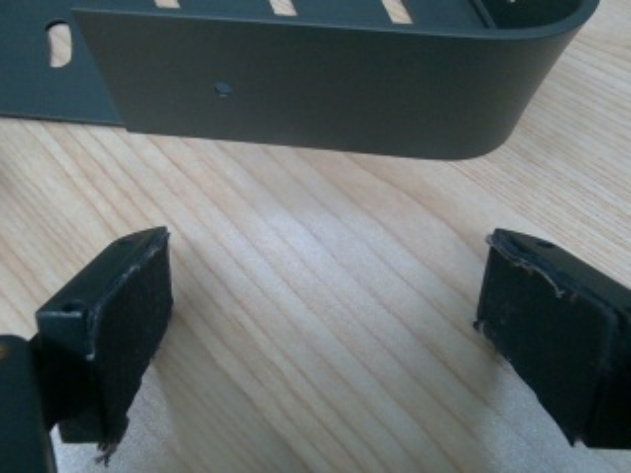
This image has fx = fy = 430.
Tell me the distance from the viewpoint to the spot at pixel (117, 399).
Roughly 63 millimetres.
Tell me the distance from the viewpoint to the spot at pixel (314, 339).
Roughly 101 millimetres.
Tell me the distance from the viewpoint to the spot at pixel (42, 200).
Roughly 114 millimetres.
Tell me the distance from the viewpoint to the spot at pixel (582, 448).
Roughly 92 millimetres.
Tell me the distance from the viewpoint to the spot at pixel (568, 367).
Roughly 69 millimetres.
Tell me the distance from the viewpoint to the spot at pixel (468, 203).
Roughly 122 millimetres.
